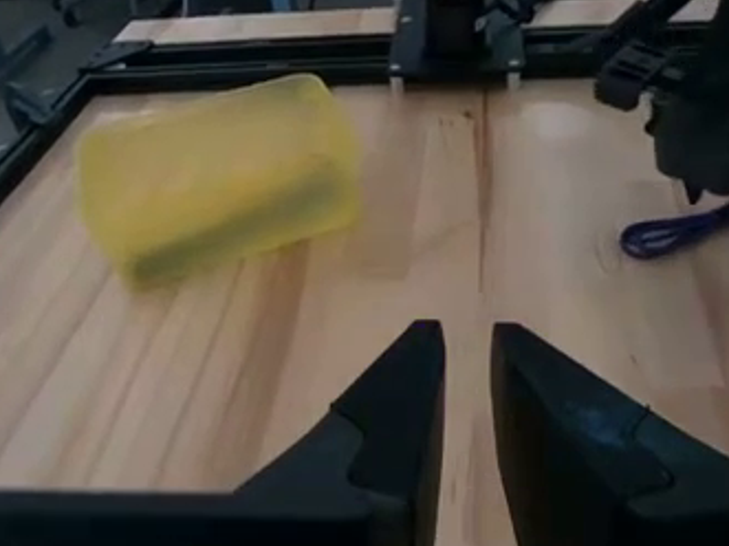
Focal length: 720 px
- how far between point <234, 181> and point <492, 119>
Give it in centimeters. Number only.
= 23.2
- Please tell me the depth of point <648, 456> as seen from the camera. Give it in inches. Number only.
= 2.6
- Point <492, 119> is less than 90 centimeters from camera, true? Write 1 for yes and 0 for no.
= 1
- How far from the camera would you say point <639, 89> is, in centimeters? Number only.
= 42.3
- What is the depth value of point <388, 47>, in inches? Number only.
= 27.2
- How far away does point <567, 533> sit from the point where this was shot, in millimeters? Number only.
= 73
